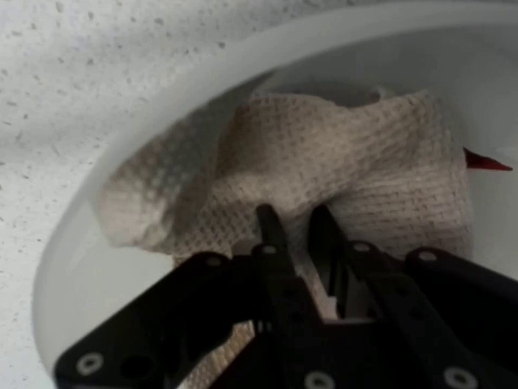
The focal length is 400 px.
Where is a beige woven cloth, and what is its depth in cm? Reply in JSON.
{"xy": [302, 153], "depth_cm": 14.7}
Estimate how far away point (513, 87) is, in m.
0.161
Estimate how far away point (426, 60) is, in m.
0.153
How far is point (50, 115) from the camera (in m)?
0.161
